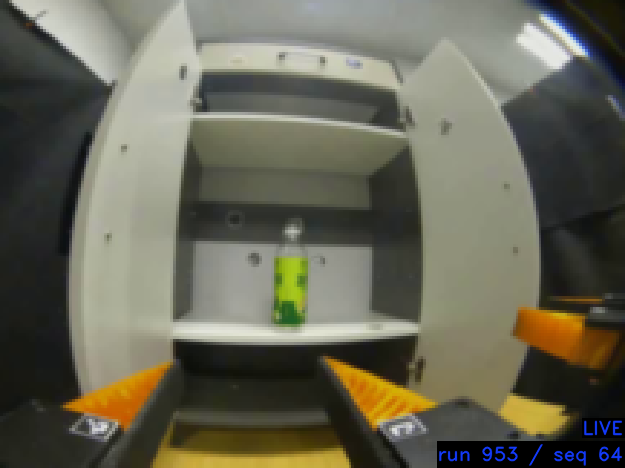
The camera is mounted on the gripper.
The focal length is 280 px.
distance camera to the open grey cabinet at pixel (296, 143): 56.3 centimetres
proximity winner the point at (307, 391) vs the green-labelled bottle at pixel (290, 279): The green-labelled bottle at pixel (290, 279)
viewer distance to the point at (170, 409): 10.0 centimetres
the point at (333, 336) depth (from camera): 41.7 centimetres
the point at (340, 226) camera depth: 72.9 centimetres
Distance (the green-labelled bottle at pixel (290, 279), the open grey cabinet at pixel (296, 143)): 33.1 centimetres
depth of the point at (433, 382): 38.5 centimetres
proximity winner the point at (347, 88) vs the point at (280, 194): The point at (347, 88)
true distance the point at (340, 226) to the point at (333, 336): 37.8 centimetres
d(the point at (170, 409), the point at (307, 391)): 53.5 centimetres
